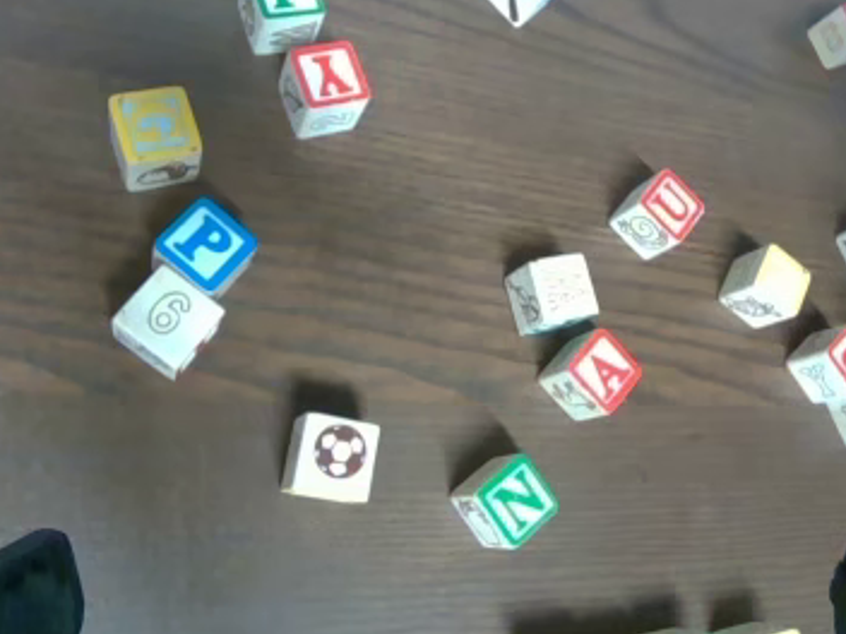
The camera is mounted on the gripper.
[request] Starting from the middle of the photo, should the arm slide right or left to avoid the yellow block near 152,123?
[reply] right
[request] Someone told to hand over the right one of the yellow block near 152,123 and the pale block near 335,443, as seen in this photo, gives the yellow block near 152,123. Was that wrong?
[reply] yes
